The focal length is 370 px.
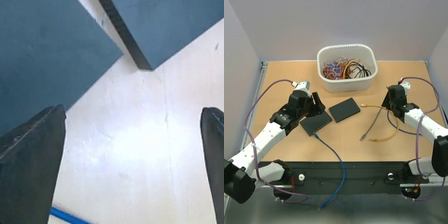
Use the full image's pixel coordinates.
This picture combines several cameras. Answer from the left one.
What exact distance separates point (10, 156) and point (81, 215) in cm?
22.8

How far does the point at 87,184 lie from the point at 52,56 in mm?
113

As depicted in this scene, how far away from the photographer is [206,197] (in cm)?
36.1

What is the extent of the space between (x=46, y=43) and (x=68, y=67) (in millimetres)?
24

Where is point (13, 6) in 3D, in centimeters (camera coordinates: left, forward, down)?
(6.7, 25.0, -7.2)

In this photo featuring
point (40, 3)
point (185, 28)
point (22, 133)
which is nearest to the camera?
point (22, 133)

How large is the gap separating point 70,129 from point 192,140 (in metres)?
0.119

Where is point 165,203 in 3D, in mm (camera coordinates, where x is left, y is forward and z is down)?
(-50, 344, 83)

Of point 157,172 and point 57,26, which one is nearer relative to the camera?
point 57,26

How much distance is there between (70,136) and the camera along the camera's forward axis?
303 millimetres

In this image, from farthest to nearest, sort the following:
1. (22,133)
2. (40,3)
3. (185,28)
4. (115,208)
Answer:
(115,208), (185,28), (40,3), (22,133)

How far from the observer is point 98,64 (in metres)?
0.277

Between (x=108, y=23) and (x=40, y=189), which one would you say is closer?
(x=40, y=189)

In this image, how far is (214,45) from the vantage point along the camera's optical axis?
13.51 inches

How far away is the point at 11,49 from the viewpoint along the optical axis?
0.253 meters

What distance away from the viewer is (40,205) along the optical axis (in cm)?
12.6

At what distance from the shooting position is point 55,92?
0.269 meters

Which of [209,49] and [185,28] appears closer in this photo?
[185,28]

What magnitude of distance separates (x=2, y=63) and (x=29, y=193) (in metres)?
0.158

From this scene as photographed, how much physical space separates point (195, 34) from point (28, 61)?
0.465ft

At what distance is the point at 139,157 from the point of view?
0.328 m

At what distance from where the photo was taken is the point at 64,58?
0.267 meters

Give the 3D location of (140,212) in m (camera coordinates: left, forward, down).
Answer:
(-0.026, 0.335, 0.089)
